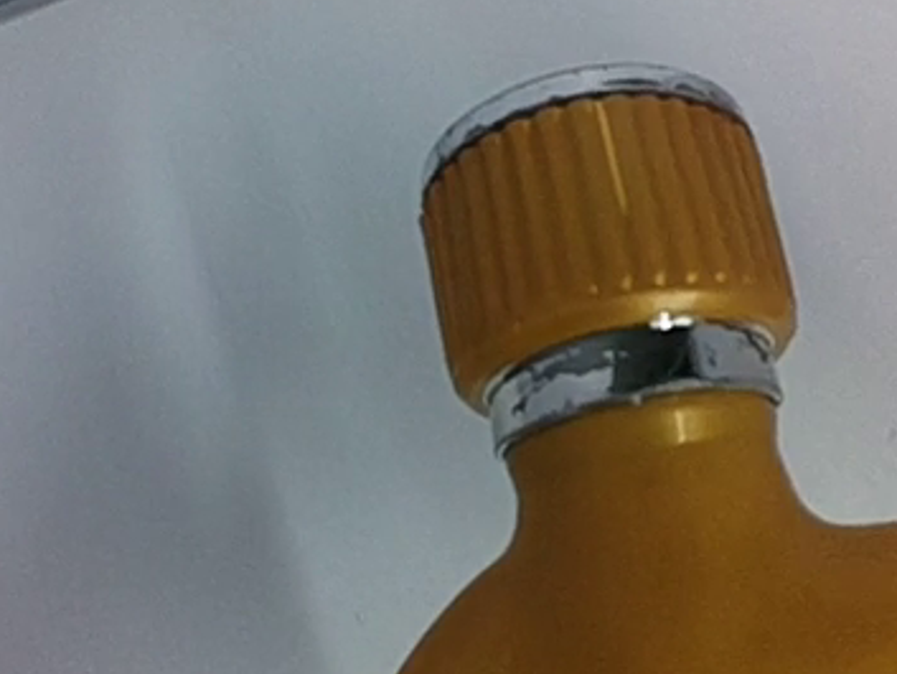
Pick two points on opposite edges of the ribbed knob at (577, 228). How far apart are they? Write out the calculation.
True span ≈ 3.5 cm
Edges: (429, 259), (765, 190)
Span in the image = √((765 − 429)² + (259 − 190)²) = 343 px
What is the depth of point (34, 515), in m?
0.265
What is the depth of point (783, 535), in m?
0.071
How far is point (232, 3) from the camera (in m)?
0.365
